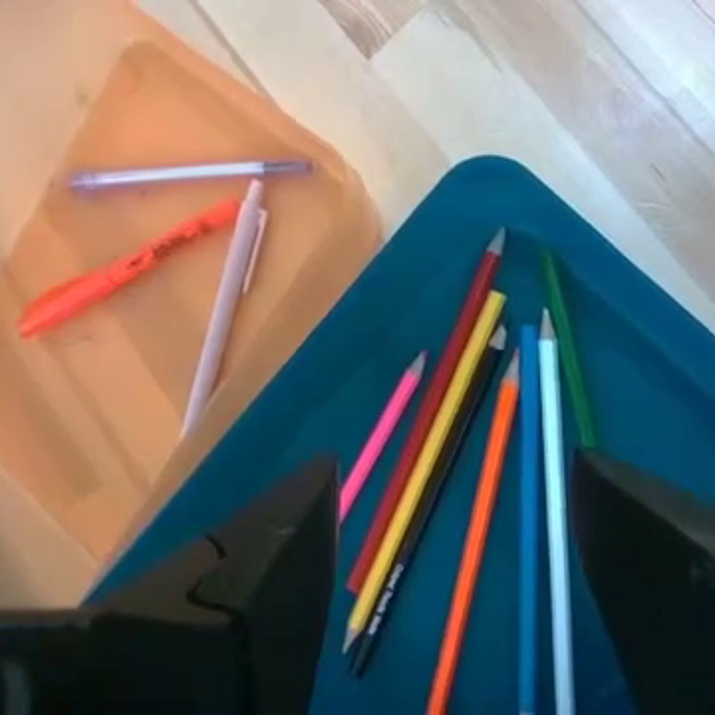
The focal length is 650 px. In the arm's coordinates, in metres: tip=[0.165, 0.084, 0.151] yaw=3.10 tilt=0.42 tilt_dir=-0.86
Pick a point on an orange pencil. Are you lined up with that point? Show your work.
Orange pencil: at (503, 416)
Going straight down, the gripper lands at: (532, 387)
Offset right in the image: about -0.011 m
Offset up in the image: about -0.012 m
Image right, in the arm's axes = (cos(yaw), sin(yaw)) = (cos(3.10), sin(3.10)) = (-0.999, 0.042)
Image up, in the arm's axes = (-sin(yaw), cos(yaw)) = (-0.042, -0.999)
Move = offset right * image right + offset up * image up = -0.011 * (-0.999, 0.042) + (-0.012) * (-0.042, -0.999) = (0.011, 0.012) m
Goal = tip + move = (0.165, 0.084) + (0.011, 0.012) = (0.176, 0.096) m
Distance to move = sqrt(0.011^2 + 0.012^2) = 0.016 m
Lined up (within 0.02 m)? 0.016 < 0.02, so yes
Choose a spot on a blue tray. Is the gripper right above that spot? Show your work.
Blue tray: at (698, 420)
Going straight down, the gripper lands at: (532, 387)
Offset right in the image: about 0.064 m
Offset up in the image: about -0.012 m
Image right, in the arm's axes = (cos(yaw), sin(yaw)) = (cos(3.10), sin(3.10)) = (-0.999, 0.042)
Image up, in the arm's axes = (-sin(yaw), cos(yaw)) = (-0.042, -0.999)
Move = offset right * image right + offset up * image up = 0.064 * (-0.999, 0.042) + (-0.012) * (-0.042, -0.999) = (-0.063, 0.015) m
Goal = tip + move = (0.165, 0.084) + (-0.063, 0.015) = (0.102, 0.099) m
Distance to move = sqrt((-0.063)^2 + 0.015^2) = 0.065 m
Lined up (within 0.02 m)? 0.065 >= 0.02, so no
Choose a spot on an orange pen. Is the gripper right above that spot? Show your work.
Orange pen: at (98, 285)
Going straight down, the gripper lands at: (532, 387)
Offset right in the image: about -0.213 m
Offset up in the image: about 0.044 m
Image right, in the arm's axes = (cos(yaw), sin(yaw)) = (cos(3.10), sin(3.10)) = (-0.999, 0.042)
Image up, in the arm's axes = (-sin(yaw), cos(yaw)) = (-0.042, -0.999)
Move = offset right * image right + offset up * image up = -0.213 * (-0.999, 0.042) + 0.044 * (-0.042, -0.999) = (0.211, -0.053) m
Goal = tip + move = (0.165, 0.084) + (0.211, -0.053) = (0.376, 0.031) m
Distance to move = sqrt(0.211^2 + (-0.053)^2) = 0.218 m
Lined up (within 0.02 m)? 0.218 >= 0.02, so no
